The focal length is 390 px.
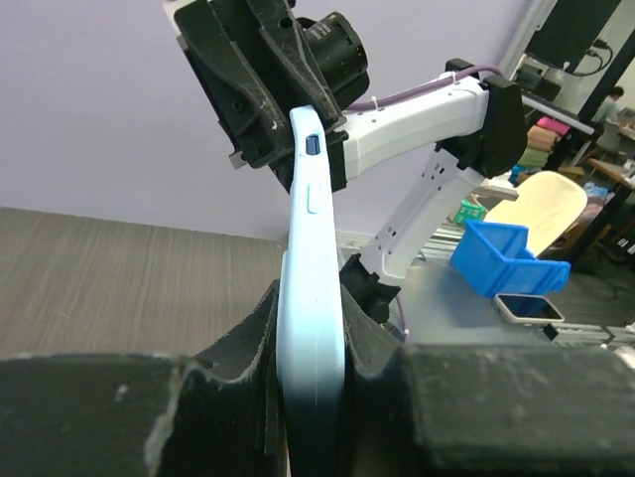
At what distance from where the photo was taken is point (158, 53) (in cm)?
61.1

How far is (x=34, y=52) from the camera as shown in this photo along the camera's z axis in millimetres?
577

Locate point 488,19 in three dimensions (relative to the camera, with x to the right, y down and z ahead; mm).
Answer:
(300, -390, 680)

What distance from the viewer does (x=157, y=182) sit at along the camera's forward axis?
2.404 feet

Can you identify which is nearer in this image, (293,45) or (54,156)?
(293,45)

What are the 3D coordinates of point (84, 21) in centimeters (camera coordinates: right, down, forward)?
(-34.5, -32.3, 56.8)

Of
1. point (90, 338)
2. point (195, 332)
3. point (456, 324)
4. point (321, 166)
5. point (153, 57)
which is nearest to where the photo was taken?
point (321, 166)

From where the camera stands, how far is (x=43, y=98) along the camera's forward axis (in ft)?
2.015

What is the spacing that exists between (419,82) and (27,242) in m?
0.726

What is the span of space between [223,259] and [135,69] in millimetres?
348

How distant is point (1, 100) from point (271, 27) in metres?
0.621

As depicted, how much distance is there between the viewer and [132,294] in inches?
23.38

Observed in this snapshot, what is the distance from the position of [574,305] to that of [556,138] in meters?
2.288

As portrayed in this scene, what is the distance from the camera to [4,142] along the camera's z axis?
63.8 centimetres

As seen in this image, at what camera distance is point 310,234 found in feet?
0.310

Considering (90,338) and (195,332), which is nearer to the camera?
(90,338)

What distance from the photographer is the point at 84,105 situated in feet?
2.074

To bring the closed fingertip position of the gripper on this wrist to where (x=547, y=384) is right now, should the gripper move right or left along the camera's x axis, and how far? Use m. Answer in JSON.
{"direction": "right", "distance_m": 0.023}

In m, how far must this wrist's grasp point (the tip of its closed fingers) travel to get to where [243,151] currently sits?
0.124

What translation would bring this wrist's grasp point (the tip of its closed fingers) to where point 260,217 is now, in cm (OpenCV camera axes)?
(-11.9, -6.8, 67.4)

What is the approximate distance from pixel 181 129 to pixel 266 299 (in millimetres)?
647

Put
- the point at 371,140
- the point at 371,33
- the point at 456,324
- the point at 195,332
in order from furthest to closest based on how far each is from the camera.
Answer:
1. the point at 456,324
2. the point at 371,33
3. the point at 195,332
4. the point at 371,140

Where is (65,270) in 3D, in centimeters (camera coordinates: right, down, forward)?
(-38.9, 4.6, 59.4)

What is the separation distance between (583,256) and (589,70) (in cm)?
308.4

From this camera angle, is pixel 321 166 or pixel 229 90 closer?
pixel 321 166

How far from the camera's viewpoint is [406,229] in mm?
522

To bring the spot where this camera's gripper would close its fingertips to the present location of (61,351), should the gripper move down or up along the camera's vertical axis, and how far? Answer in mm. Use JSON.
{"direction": "down", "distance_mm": 121}
